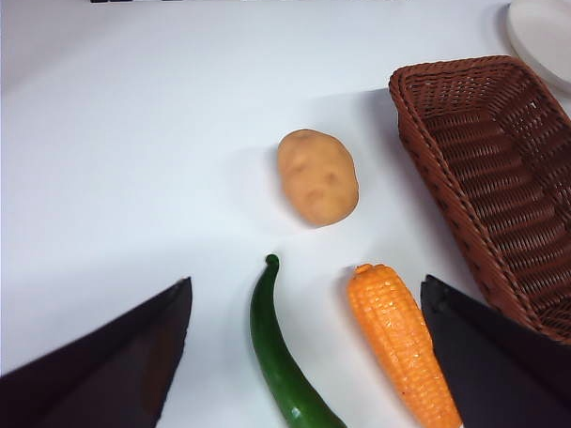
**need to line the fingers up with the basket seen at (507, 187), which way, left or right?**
right

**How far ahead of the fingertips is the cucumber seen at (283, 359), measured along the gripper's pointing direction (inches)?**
around 4.7 inches

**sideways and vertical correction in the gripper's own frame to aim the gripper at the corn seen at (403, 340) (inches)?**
right by 2.7 inches / down by 4.9 inches

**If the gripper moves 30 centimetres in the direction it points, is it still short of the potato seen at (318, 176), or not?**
no

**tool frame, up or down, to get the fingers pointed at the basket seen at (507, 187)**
down

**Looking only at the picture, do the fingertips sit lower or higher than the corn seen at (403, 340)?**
higher

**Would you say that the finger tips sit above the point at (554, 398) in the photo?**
yes

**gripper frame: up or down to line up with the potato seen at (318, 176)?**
down

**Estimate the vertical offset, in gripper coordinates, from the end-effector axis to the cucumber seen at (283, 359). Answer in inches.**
down by 5.0 inches

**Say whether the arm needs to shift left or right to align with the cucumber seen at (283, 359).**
left

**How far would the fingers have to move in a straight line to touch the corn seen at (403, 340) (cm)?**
around 19.5 centimetres

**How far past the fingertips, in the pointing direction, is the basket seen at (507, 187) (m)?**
around 0.312 metres

